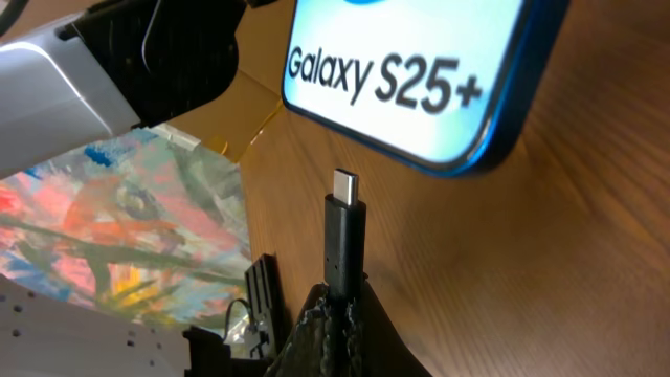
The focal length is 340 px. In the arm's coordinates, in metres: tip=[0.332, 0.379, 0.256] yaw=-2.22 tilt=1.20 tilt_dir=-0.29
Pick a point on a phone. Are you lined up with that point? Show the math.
Phone: pixel (412, 72)
Where the gripper would land if lowered straight down: below the picture
Gap right in the picture ≈ 0.052 m
Gap up in the picture ≈ 0.022 m
Picture right, in the arm's axes = (cos(yaw), sin(yaw)) = (cos(-2.22), sin(-2.22)) = (-0.605, -0.797)
Picture up, in the arm's axes = (-sin(yaw), cos(yaw)) = (0.797, -0.605)
Move = gap right × picture right + gap up × picture up = 0.052 × (-0.605, -0.797) + 0.022 × (0.797, -0.605) = (-0.014, -0.055) m
New position = tip + move = (0.332, 0.379) + (-0.014, -0.055) = (0.318, 0.324) m
Length of the move = √((-0.014)² + (-0.055)²) = 0.057 m
Lined up (within 0.02 m)? 0.057 ≥ 0.02, so no
